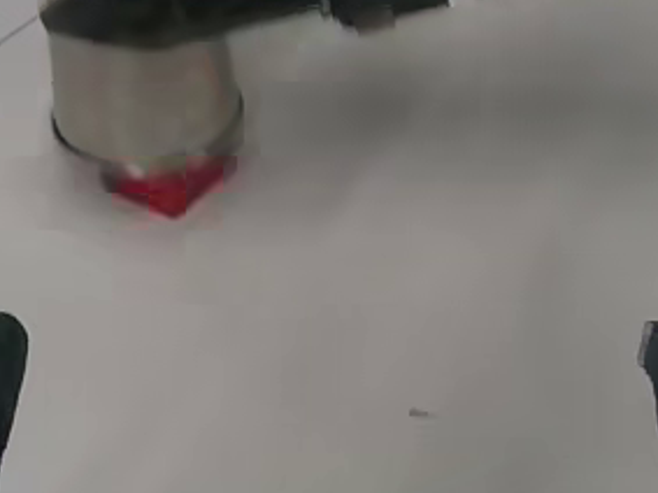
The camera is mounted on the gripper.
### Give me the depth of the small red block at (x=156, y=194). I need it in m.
It's about 0.284 m away.

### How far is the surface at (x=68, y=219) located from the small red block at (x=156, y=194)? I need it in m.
I'd say 0.031 m.

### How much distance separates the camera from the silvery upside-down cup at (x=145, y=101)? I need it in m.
About 0.254 m.

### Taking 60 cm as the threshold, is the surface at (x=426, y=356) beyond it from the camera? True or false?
false

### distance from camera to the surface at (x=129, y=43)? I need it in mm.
It's 237 mm away.

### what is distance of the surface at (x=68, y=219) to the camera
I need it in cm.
Around 29.0 cm.

